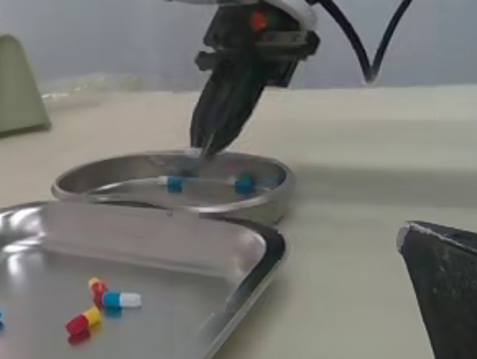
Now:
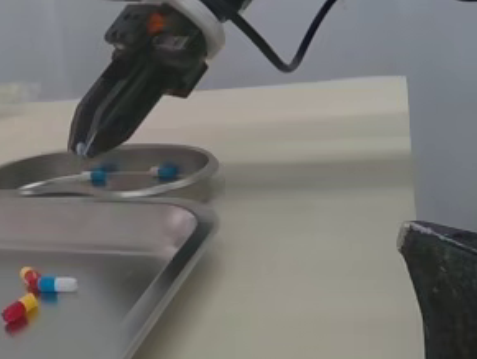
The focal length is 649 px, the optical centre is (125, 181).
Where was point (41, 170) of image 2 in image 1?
[121, 171]
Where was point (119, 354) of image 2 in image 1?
out of view
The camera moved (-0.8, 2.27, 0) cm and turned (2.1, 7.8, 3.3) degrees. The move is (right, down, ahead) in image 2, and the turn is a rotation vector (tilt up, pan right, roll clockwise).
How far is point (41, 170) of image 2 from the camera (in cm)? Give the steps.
Same point in image 1: (121, 171)
Lens distortion: small
Without the rotation = (121, 171) rotated by (-2.1, -7.8, -3.3) degrees = (32, 198)
Shift in y = 198 - 170 = 28 px
Pixels from centre = 198 - 181 = 17 px
Depth = (focal length × move down - pixels from centre × move ahead) / shift = (649 × 2.27 - 17 × 0) / 28 = (1473.23 - 0) / 28 = 1473.23 / 28 = 52.6 cm
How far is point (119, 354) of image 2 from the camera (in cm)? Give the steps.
Same point in image 1: out of view, so can't triangulate
Estimated depth ≈ 23.9 cm
